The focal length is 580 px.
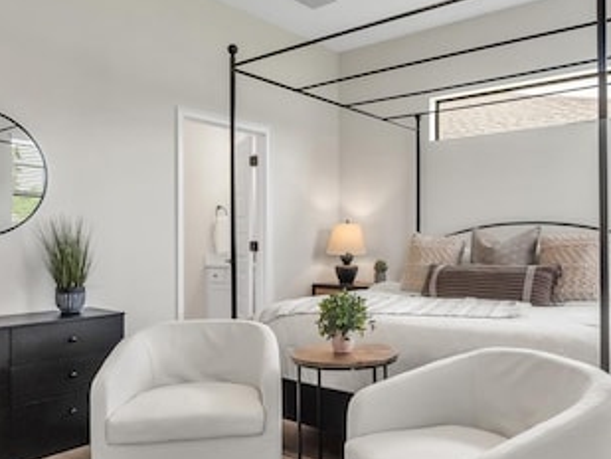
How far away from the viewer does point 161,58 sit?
437 cm

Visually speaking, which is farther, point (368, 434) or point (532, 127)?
point (532, 127)

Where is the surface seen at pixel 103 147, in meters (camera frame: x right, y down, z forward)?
(-1.33, -0.54, 4.03)

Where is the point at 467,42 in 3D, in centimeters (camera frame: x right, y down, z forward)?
(141, -160, 493)

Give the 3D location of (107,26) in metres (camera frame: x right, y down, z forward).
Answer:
(-1.30, -1.34, 4.06)

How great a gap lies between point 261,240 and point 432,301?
216cm

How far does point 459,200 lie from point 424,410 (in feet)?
9.92

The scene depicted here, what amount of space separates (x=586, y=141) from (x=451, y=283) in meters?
1.66

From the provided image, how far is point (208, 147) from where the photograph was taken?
624 centimetres

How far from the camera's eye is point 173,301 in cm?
439

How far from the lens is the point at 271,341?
264cm

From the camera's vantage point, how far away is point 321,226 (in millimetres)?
5660

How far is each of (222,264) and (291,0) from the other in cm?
262

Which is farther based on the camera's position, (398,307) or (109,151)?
(109,151)

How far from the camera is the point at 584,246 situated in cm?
351

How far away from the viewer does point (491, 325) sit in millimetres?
2556

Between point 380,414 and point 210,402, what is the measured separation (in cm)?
79

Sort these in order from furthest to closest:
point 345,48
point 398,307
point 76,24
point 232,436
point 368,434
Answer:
point 345,48
point 76,24
point 398,307
point 232,436
point 368,434

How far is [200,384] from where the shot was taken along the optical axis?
2.75 m

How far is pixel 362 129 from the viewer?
5650 mm

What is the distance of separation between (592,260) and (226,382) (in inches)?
91.3

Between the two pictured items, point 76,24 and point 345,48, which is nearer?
point 76,24

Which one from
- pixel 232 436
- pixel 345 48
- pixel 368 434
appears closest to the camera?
pixel 368 434
